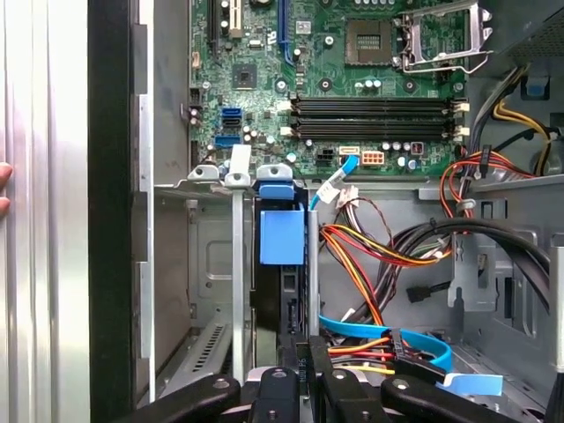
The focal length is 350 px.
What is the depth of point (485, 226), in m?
0.249
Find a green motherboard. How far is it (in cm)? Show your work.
Position in the image: (337, 48)
Endpoints: (190, 88), (463, 88)
Apparent size = 463 − 190 = 273 px
Actual size ≈ 24.1 cm
Distance from the camera = focal length × actual size ÷ apparent size = 350 × 24.1 ÷ 273 = 30.9 cm
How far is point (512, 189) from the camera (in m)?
0.249
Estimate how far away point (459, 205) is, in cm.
29.0
